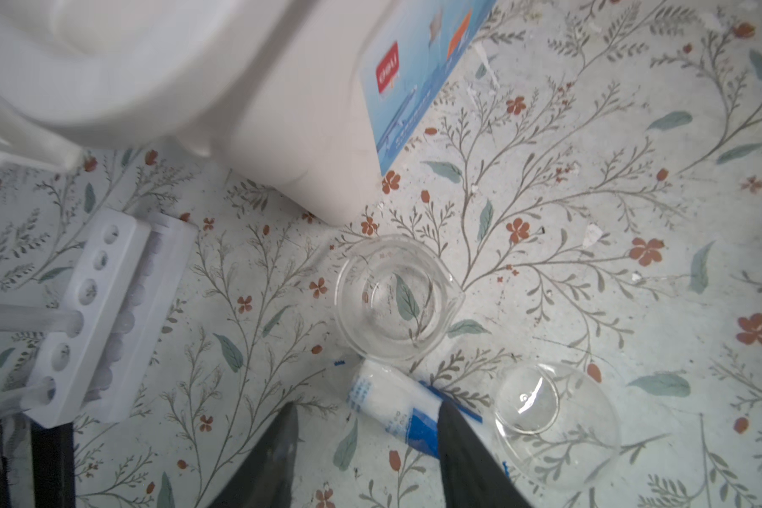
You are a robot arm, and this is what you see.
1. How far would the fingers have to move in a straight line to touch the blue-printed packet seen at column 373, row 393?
Roughly 7.7 cm.
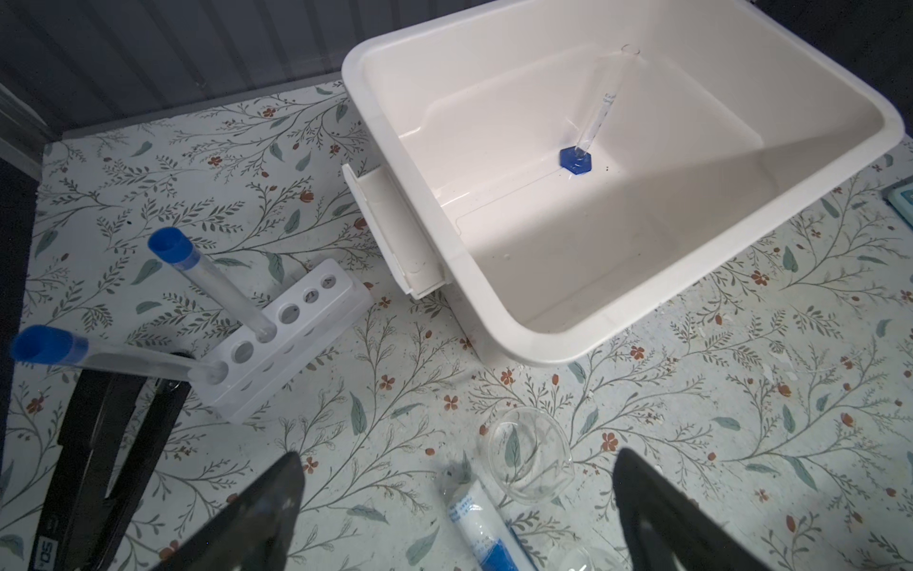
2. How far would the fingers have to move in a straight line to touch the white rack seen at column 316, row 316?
Roughly 21.7 cm.
